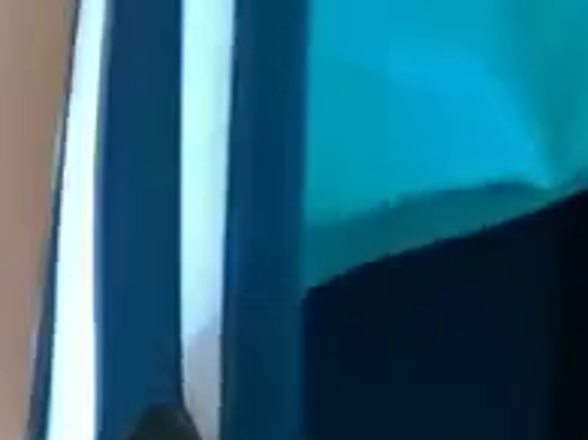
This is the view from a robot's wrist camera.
farther target (the spot at [447, 125], the spot at [556, 245]): spot at [556, 245]
the spot at [523, 55] distance to camera (inches): 13.4
the spot at [523, 55]–the spot at [447, 420] distance (inches): 5.6
the spot at [477, 194] z distance from camera (inches): 13.3
viewer distance to the spot at [393, 435] (inches): 15.2
straight-line distance the spot at [393, 435] to the spot at [477, 194] (inches): 4.2
the spot at [447, 420] camera depth (inches): 15.6
depth reading for the spot at [64, 16] (inches): 15.1
